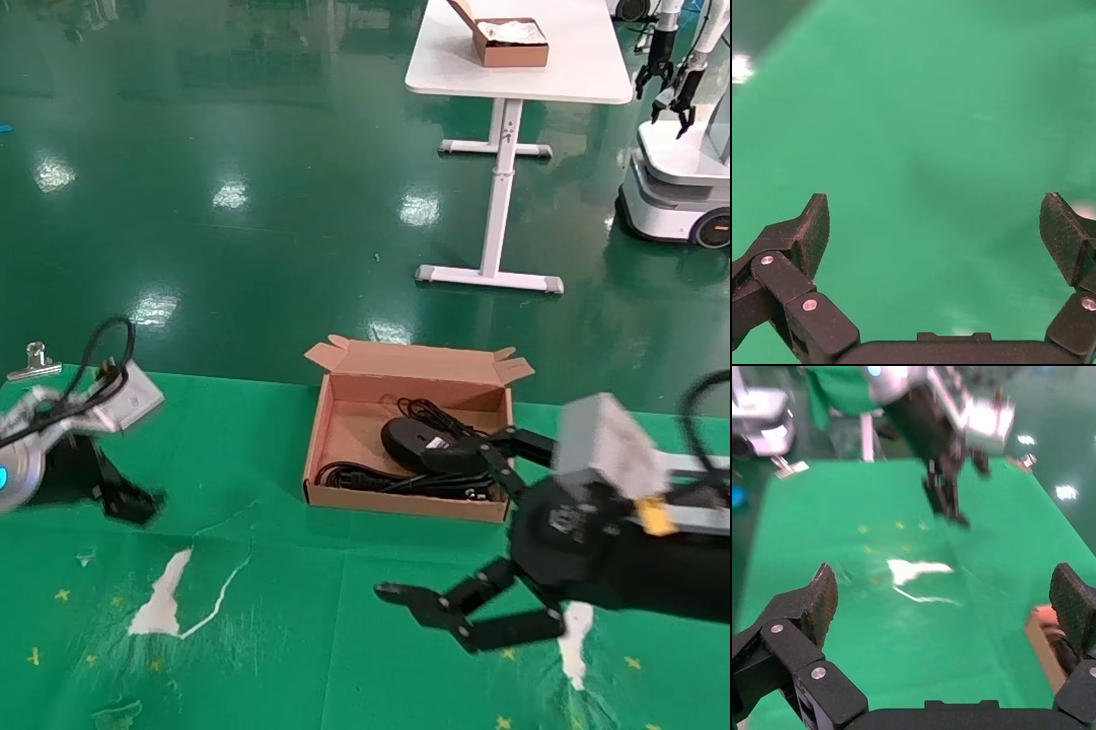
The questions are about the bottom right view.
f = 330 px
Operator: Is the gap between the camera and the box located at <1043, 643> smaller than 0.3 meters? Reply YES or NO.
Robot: NO.
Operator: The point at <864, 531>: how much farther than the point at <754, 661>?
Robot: 0.504 meters.
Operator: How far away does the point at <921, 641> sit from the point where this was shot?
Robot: 0.446 meters.
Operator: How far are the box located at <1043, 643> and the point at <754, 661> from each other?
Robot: 0.397 meters.
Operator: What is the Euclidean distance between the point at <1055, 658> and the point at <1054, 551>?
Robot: 0.245 meters.
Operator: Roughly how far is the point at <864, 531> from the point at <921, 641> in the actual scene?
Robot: 0.238 meters.
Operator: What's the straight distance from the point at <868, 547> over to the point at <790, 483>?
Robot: 0.249 meters.
